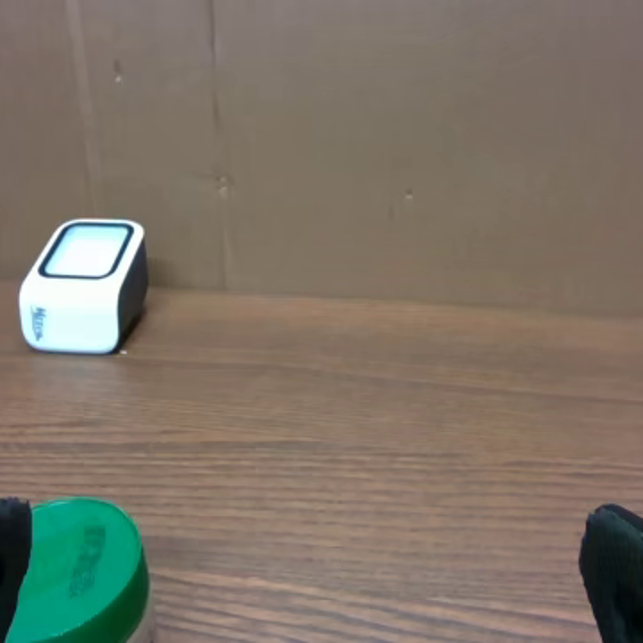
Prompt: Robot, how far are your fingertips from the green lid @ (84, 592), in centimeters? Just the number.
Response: 14

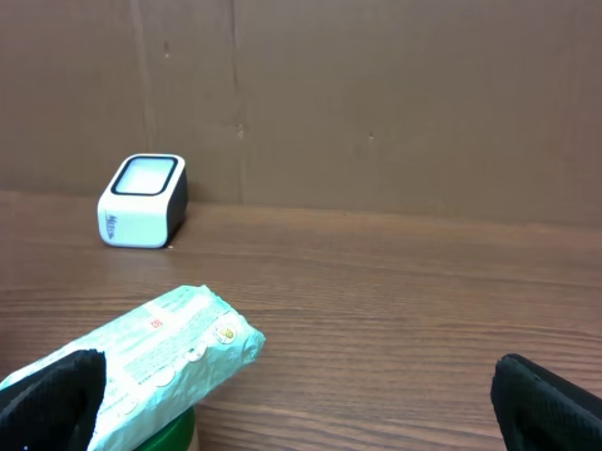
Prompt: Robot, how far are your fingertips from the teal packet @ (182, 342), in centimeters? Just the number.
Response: 13

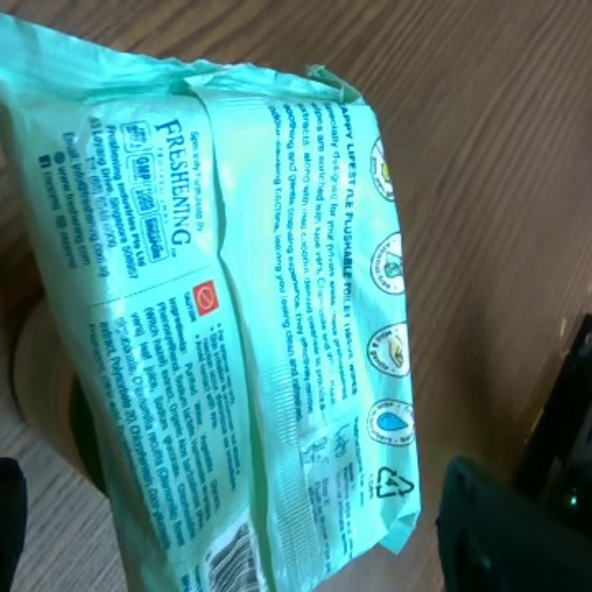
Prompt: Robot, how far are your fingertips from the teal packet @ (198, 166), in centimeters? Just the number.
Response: 6

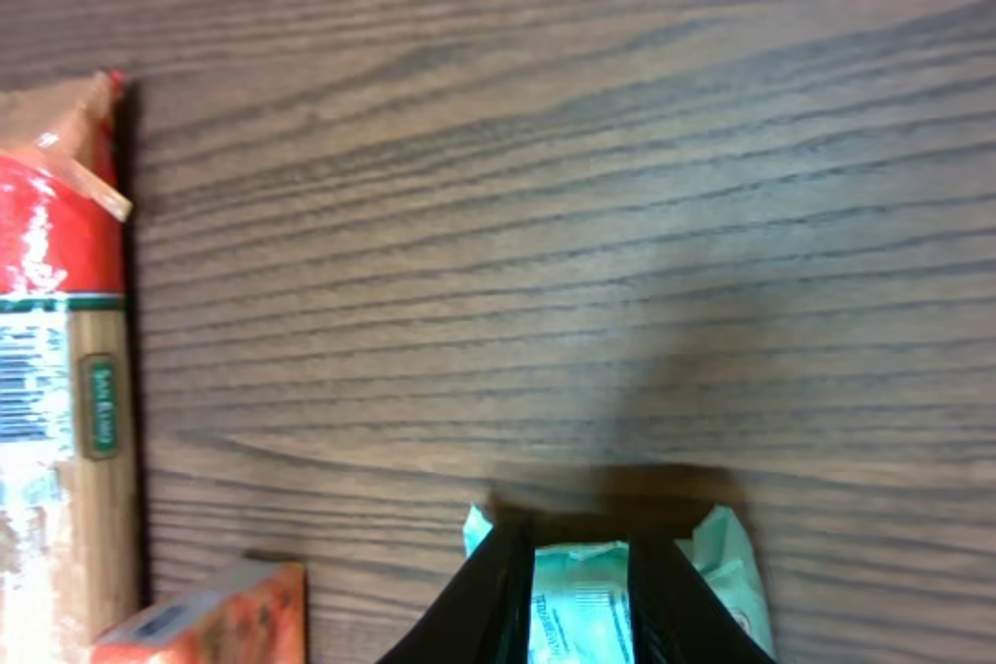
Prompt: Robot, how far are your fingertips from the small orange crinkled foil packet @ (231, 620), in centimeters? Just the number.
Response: 12

